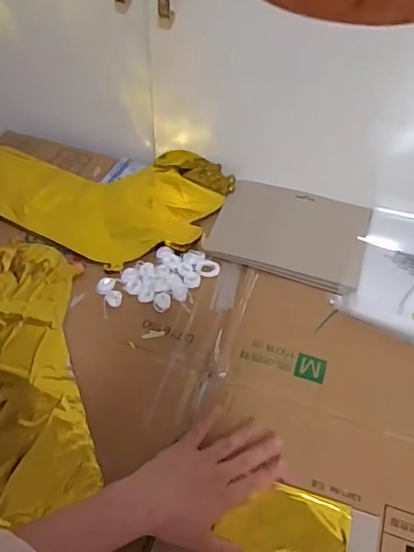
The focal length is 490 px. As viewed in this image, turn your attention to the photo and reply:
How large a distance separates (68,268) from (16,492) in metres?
0.279

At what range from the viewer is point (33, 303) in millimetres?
592

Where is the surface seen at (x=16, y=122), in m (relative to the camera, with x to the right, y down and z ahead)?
(-0.374, -0.298, 0.980)

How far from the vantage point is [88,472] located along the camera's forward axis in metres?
0.468

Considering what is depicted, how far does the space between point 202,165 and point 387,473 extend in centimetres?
49.5

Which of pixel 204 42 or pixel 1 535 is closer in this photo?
pixel 1 535

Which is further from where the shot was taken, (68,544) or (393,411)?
(393,411)

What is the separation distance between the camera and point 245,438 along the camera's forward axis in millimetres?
474

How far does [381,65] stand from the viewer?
0.639 m

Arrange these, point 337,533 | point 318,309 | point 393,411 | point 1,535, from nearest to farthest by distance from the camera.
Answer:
1. point 1,535
2. point 337,533
3. point 393,411
4. point 318,309

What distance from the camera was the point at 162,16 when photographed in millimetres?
612

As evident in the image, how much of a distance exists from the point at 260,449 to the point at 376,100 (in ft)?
1.577

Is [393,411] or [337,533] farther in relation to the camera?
[393,411]

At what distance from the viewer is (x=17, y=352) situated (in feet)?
1.764

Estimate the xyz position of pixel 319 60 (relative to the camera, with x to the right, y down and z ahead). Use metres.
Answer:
(0.144, -0.275, 0.654)

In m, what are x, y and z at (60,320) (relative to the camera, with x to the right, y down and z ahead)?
(-0.174, 0.054, 0.578)

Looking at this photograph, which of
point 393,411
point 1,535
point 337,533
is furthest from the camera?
point 393,411

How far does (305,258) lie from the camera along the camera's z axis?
0.666 meters

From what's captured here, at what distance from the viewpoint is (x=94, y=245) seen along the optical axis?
0.664 m

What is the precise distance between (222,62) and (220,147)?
0.390 ft

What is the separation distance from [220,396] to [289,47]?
1.466ft

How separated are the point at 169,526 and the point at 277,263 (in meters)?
0.370

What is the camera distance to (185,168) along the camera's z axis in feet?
2.513
